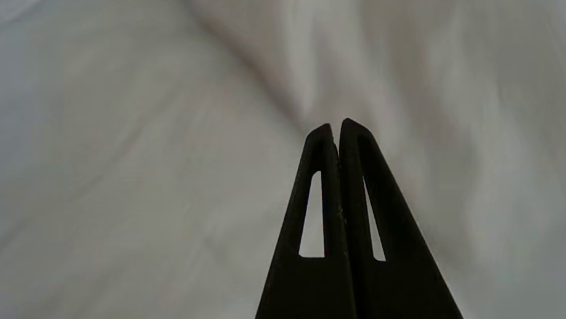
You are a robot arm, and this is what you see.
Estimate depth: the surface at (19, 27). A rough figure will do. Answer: 22 centimeters
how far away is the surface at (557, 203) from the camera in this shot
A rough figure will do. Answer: 25 centimeters
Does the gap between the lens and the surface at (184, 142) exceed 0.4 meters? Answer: nope
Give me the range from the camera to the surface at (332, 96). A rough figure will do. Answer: 24 centimeters
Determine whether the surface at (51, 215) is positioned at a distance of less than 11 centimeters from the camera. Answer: nope
